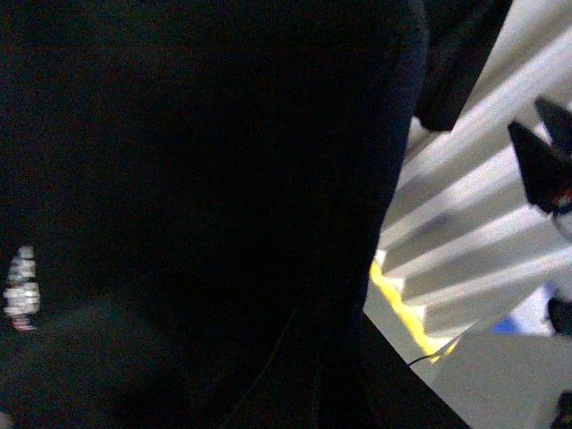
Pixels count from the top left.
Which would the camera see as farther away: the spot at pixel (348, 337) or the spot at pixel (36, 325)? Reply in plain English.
The spot at pixel (36, 325) is deeper.
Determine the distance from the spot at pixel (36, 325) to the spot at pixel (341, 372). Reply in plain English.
Just about 0.151 meters.
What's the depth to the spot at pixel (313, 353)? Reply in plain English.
0.068 meters from the camera.
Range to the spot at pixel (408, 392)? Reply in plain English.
Somewhere near 0.061 meters.
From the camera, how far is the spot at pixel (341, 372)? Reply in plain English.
It's about 0.071 meters away.
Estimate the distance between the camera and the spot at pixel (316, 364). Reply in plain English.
I'd say 0.066 meters.
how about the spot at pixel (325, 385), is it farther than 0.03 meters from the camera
yes
